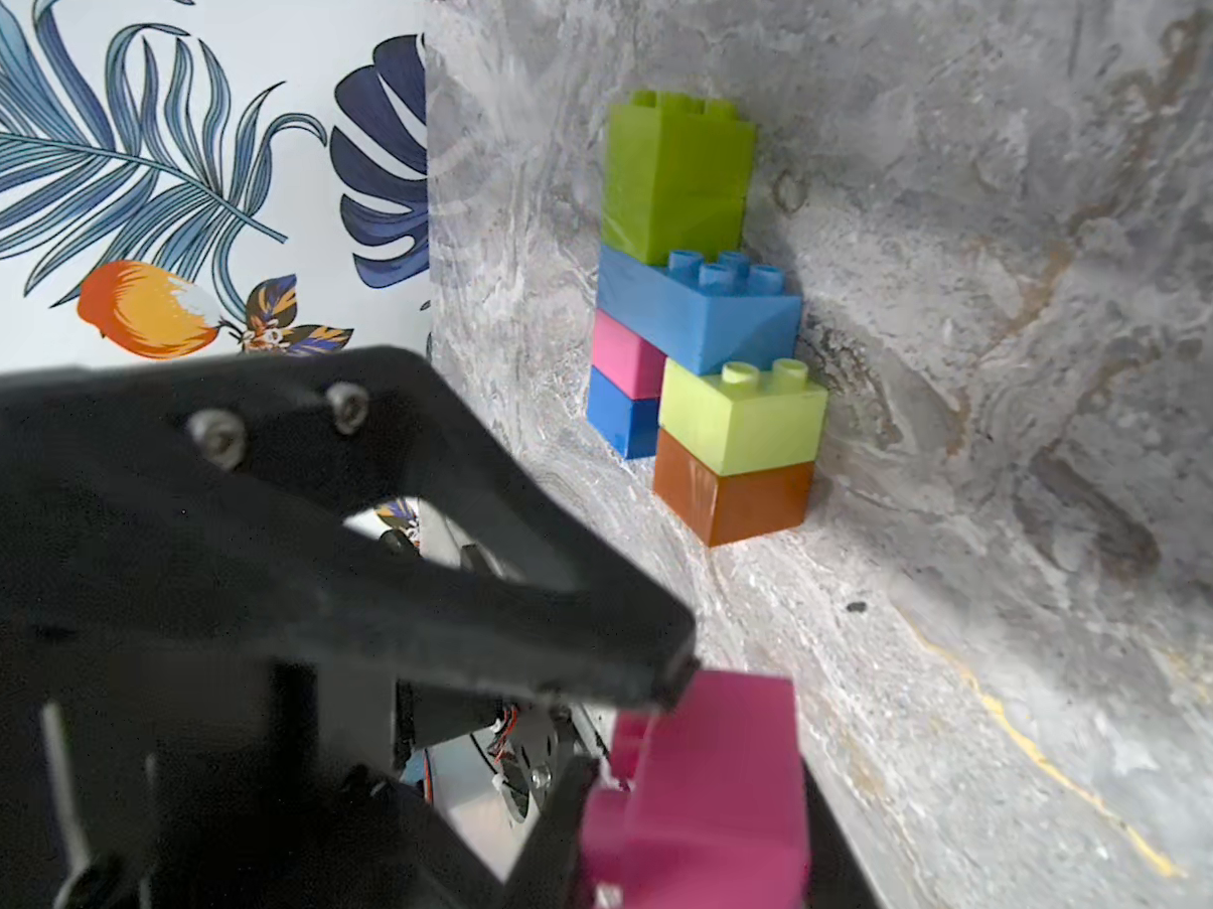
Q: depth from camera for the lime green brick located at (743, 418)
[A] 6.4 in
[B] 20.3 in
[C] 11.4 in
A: A
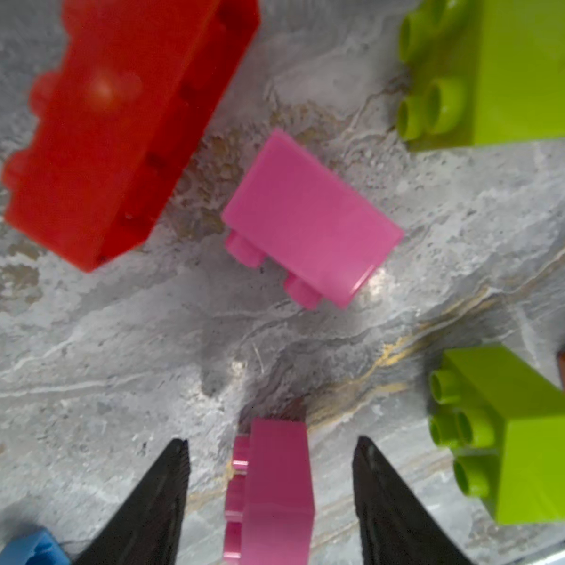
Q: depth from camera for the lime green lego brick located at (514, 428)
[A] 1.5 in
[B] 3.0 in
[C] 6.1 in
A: B
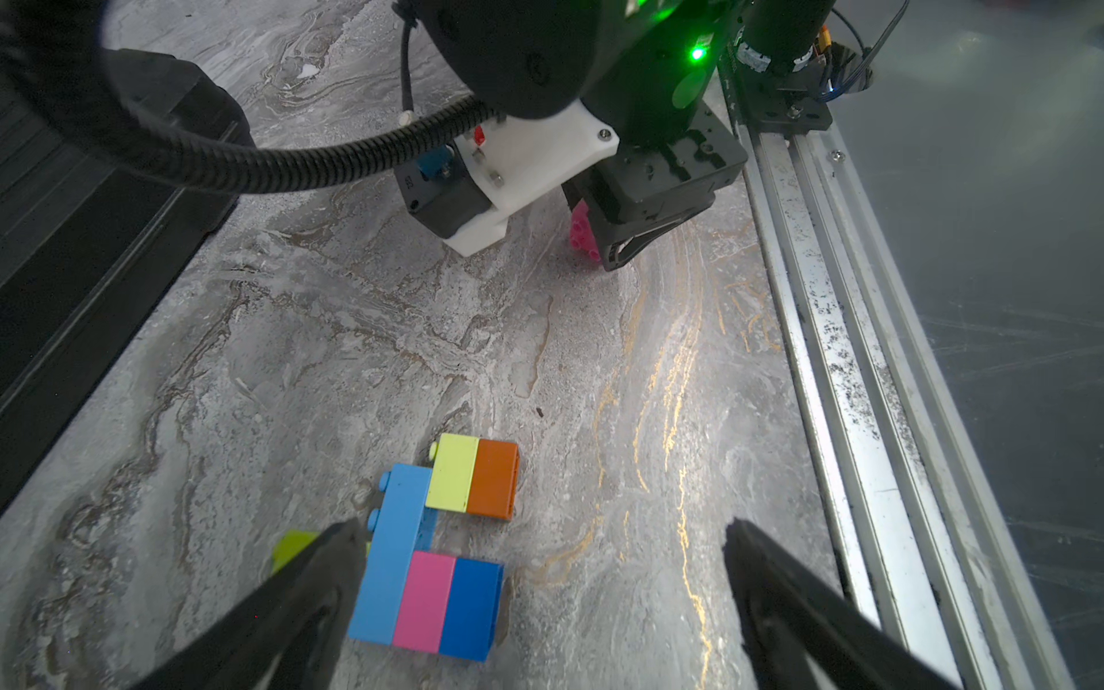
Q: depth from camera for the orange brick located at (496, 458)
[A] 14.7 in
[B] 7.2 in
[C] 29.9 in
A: B
